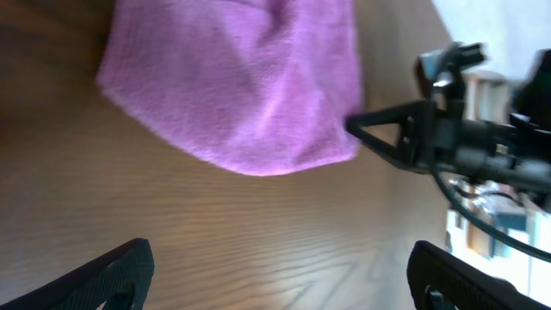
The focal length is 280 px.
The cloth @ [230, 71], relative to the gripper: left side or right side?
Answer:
Confirmed: left.
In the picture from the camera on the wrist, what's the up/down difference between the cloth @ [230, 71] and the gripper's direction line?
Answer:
Roughly 3.6 centimeters up.
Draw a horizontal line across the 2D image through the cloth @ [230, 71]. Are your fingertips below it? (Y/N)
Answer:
Y.
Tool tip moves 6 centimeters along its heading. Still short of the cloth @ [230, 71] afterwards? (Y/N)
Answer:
Y
